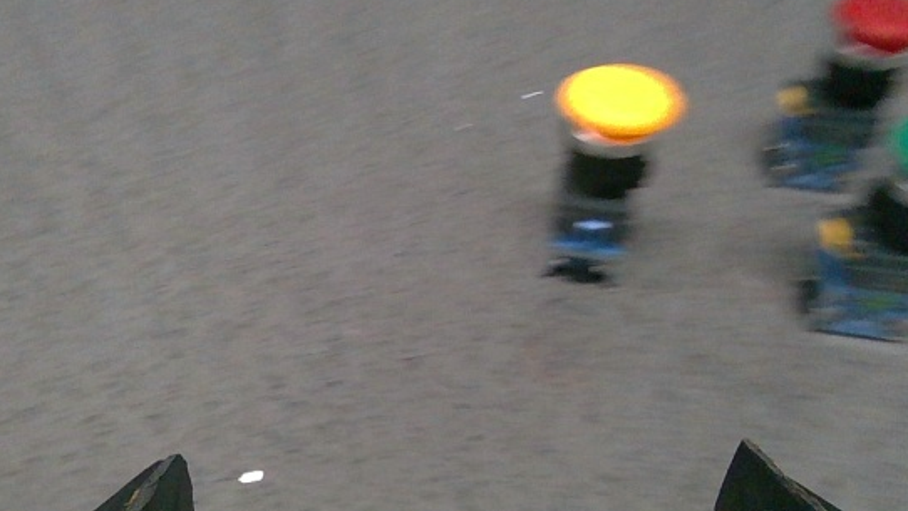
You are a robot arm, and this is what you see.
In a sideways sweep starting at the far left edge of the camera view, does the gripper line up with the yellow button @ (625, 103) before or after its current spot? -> after
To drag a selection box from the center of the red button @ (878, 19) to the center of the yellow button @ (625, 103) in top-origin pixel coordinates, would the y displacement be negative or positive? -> positive
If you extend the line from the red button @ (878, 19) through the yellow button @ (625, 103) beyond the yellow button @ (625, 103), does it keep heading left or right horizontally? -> left
